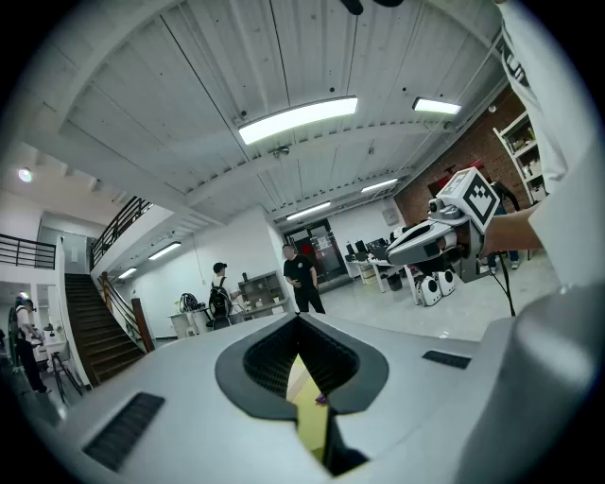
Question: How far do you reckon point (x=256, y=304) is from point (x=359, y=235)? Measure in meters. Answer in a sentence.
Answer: As the crow flies, point (x=256, y=304) to point (x=359, y=235) is 3.698 meters.

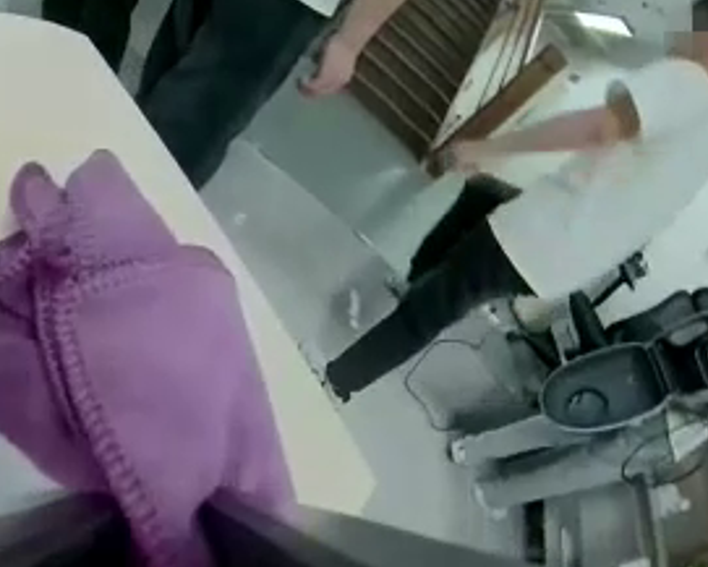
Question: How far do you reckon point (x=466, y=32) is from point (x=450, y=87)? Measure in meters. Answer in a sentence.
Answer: As the crow flies, point (x=466, y=32) to point (x=450, y=87) is 0.784 meters.

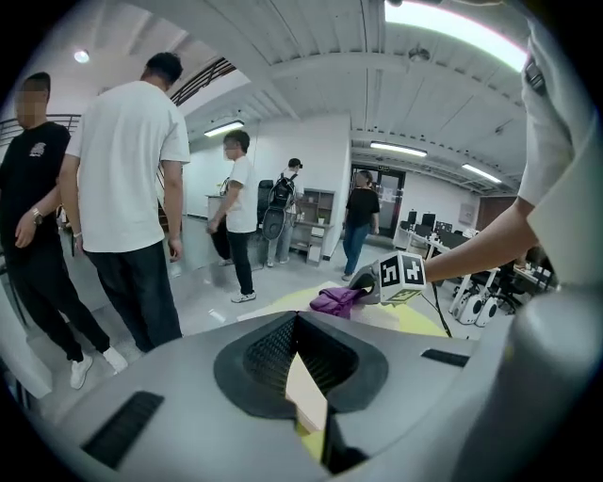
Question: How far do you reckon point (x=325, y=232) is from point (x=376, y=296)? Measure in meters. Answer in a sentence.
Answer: As the crow flies, point (x=325, y=232) to point (x=376, y=296) is 2.088 meters.

